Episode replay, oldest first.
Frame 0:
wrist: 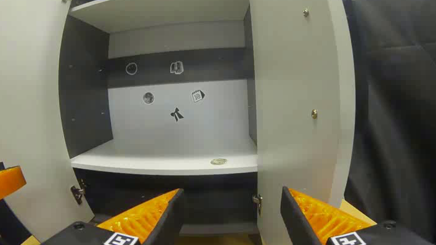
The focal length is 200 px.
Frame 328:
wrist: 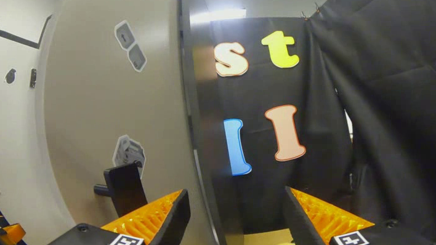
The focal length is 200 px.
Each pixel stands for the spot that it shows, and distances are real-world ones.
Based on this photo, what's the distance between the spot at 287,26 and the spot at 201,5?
That's roughly 0.821 m.
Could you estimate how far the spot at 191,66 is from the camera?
0.314 m, roughly.
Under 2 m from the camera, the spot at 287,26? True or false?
True
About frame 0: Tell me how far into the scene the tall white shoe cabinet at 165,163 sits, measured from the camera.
Somewhere near 0.425 m.
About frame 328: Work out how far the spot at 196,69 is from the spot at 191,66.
Estimated: 0.013 m.
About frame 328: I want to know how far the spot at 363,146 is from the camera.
Looks like 0.735 m.
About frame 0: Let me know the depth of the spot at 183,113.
Close to 0.659 m.
